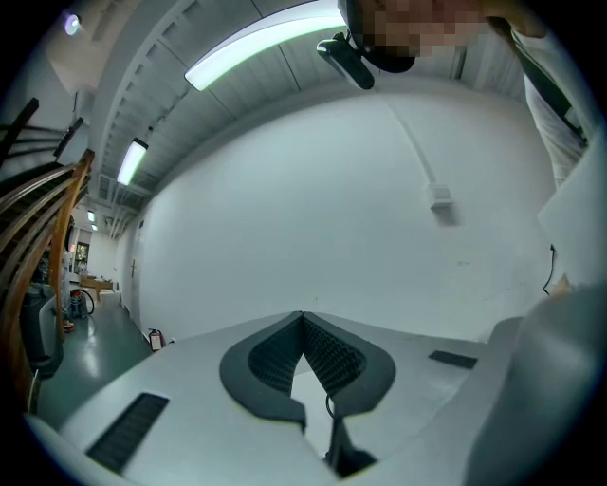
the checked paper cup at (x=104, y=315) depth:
Not in this picture.
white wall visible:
Yes.
